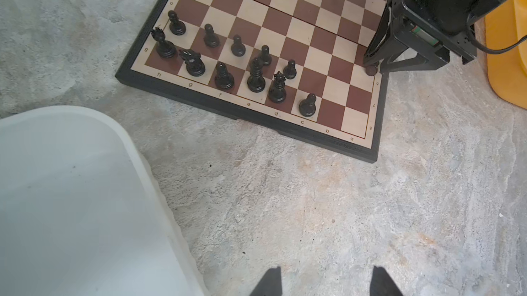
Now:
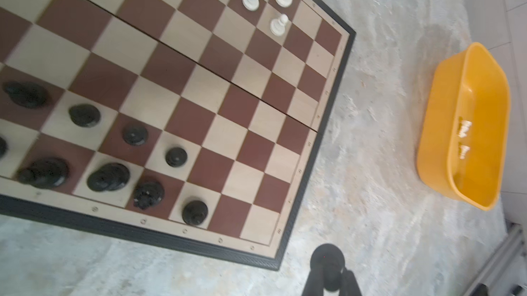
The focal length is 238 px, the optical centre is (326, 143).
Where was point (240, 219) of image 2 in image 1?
[338, 116]
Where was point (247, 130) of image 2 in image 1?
[332, 55]
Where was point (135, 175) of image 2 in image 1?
[267, 84]
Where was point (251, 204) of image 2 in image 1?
[344, 106]
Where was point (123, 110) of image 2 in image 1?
[256, 46]
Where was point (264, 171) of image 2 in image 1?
[350, 83]
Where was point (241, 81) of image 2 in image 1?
[321, 24]
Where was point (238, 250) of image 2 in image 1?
[342, 139]
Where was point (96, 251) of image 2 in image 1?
[250, 139]
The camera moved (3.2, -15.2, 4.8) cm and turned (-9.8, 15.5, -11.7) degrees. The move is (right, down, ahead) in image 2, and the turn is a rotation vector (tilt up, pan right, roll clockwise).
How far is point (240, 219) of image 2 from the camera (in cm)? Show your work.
Same point in image 1: (338, 116)
Lens distortion: small, but non-square pixels can throw off triangulation
Depth by eye ≈ 23.1 cm
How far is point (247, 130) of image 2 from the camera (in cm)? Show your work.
Same point in image 1: (332, 55)
Lens distortion: small, but non-square pixels can throw off triangulation
Depth by eye ≈ 23.8 cm
